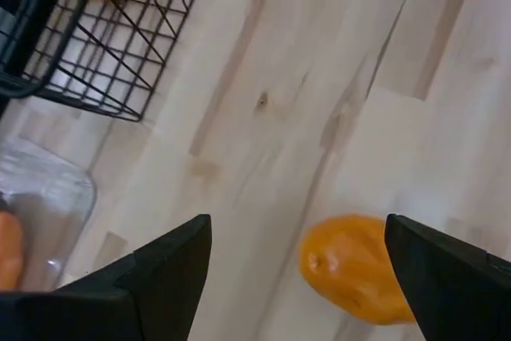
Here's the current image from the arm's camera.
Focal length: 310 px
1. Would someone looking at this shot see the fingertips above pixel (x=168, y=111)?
No.
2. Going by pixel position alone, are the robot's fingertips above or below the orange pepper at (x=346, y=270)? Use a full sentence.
The robot's fingertips appear above the orange pepper at (x=346, y=270) in the shot.
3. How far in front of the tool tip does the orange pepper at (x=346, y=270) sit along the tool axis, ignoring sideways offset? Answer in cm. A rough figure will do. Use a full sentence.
To be level with the orange pepper at (x=346, y=270), the gripper must still advance 6 centimetres.
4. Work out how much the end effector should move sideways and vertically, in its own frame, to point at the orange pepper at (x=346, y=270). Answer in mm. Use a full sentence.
Aligning the claw with the orange pepper at (x=346, y=270) in the gripper's own frame takes 36 millimetres right and 66 millimetres down.
